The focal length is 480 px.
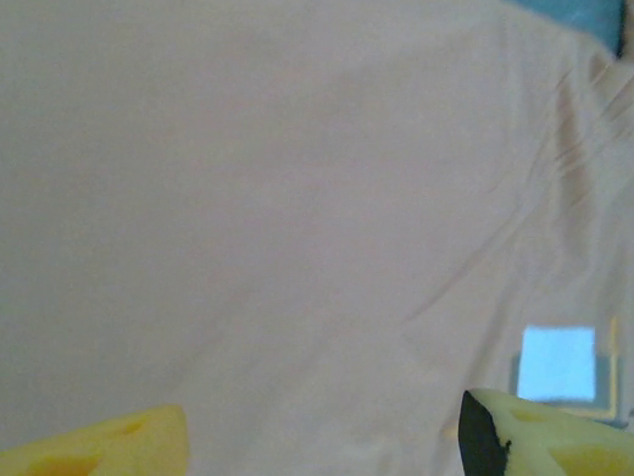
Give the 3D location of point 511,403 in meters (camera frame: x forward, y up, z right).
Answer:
(0.079, -0.027, 0.032)

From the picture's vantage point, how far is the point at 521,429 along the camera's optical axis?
0.07m

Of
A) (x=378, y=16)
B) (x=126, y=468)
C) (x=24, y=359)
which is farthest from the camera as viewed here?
(x=378, y=16)

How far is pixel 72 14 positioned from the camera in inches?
6.21

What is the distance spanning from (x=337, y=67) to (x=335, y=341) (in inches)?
4.71

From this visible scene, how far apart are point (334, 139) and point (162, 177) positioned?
0.08 m

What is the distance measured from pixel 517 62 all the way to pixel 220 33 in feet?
0.57

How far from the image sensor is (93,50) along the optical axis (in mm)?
161

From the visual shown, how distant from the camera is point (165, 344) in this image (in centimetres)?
17.5

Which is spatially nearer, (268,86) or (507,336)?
(268,86)

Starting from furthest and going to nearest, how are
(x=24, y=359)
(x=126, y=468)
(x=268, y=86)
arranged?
(x=268, y=86) → (x=24, y=359) → (x=126, y=468)

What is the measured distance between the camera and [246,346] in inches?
7.49

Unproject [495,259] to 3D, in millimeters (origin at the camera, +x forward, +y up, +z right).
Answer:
(262, -12, 98)

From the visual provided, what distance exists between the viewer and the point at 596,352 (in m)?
0.31

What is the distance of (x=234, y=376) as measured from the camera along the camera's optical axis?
0.616 feet

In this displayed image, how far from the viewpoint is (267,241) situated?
19.4cm

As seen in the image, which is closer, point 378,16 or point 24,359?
point 24,359

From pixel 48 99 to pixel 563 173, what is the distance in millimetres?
275

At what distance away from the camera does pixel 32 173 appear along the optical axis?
0.501 ft

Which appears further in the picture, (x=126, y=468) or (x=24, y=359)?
(x=24, y=359)

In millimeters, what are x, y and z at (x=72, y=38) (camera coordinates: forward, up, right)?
(158, 66, -81)

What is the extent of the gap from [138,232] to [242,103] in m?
0.06

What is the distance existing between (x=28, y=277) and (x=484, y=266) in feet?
0.69
